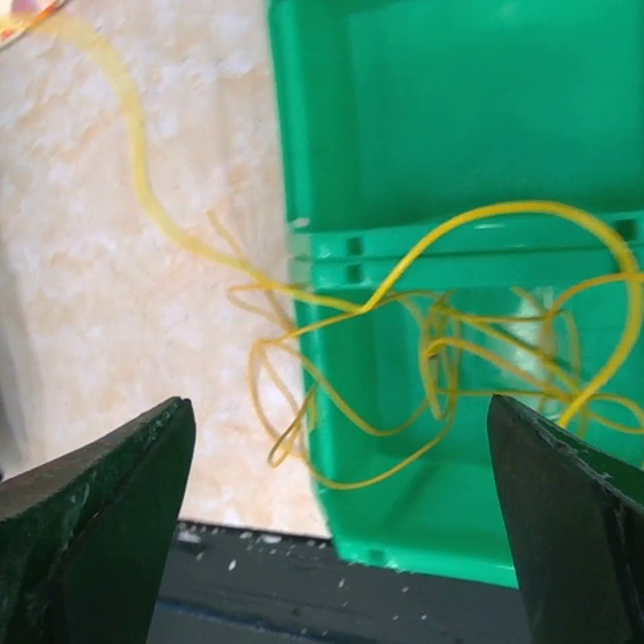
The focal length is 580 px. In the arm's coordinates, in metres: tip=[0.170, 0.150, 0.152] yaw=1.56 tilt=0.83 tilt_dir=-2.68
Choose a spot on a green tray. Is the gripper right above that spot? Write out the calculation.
Green tray: at (416, 523)
Going straight down, the gripper lands at: (473, 331)
Error right in the image ≈ -0.007 m
Error up in the image ≈ -0.073 m
Image right, in the arm's axes = (cos(yaw), sin(yaw)) = (cos(1.56), sin(1.56)) = (0.011, 1.000)
Image up, in the arm's axes = (-sin(yaw), cos(yaw)) = (-1.000, 0.011)
Move = error right * image right + error up * image up = -0.007 * (0.011, 1.000) + (-0.073) * (-1.000, 0.011) = (0.073, -0.008) m
New position = tip + move = (0.170, 0.150) + (0.073, -0.008) = (0.243, 0.142) m
Distance to move = sqrt(0.073^2 + (-0.008)^2) = 0.073 m
Lined up (within 0.02 m)? 0.073 >= 0.02, so no
